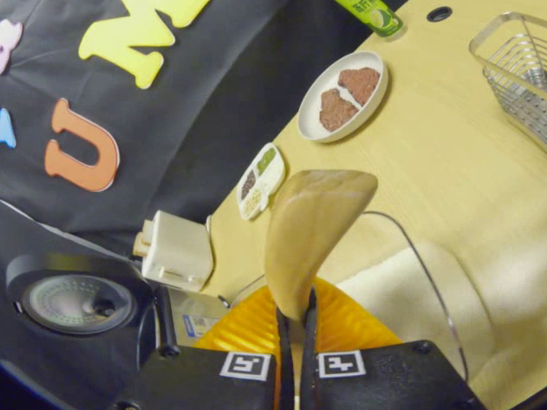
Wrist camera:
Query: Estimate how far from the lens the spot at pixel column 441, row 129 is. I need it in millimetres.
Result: 243 millimetres.
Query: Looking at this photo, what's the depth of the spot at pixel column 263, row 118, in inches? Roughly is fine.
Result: I'd say 26 inches.
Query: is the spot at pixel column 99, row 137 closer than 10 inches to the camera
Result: no
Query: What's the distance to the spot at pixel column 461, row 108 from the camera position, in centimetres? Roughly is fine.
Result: That's 22 centimetres.
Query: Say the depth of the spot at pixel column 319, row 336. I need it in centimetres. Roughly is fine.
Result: Approximately 9 centimetres.
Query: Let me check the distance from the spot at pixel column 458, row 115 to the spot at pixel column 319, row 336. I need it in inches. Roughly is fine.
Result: The distance is about 11 inches.
